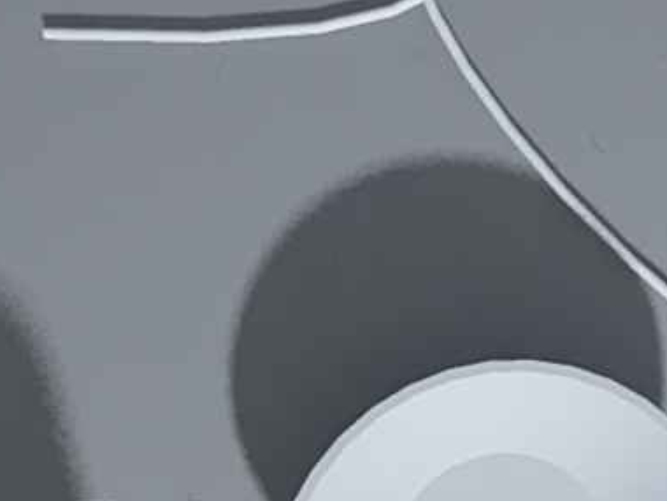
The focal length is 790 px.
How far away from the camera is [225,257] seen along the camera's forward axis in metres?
0.252

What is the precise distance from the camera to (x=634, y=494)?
22.2 centimetres

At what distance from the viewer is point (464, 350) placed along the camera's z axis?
24.2cm

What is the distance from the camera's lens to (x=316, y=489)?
0.689 ft

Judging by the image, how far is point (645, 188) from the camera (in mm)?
239

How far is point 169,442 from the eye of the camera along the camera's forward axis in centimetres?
25.0

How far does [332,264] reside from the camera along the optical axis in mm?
248
